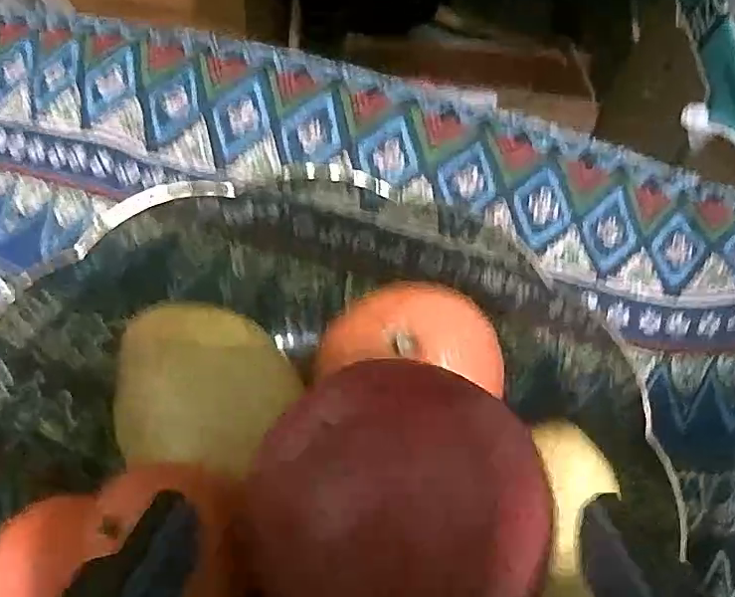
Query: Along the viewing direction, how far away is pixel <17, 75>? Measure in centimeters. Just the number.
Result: 27.5
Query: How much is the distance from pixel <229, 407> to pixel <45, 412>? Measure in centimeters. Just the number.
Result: 9.5
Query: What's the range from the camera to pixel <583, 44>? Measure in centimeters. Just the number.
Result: 67.2
